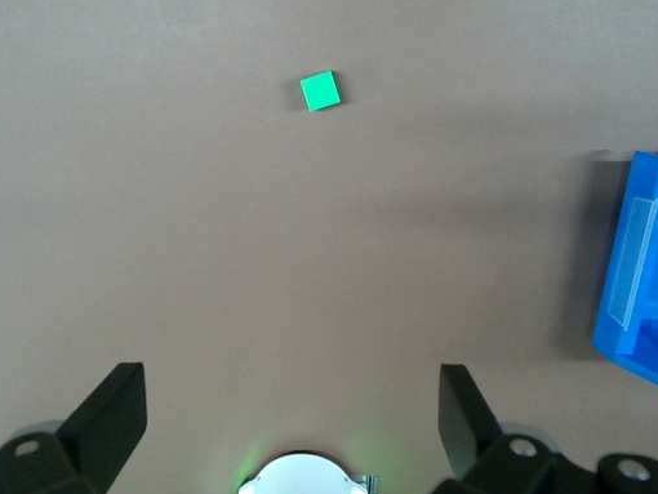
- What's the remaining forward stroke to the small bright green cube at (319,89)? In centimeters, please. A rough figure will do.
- 39 centimeters forward.
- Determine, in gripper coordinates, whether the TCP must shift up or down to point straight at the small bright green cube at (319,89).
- Up.
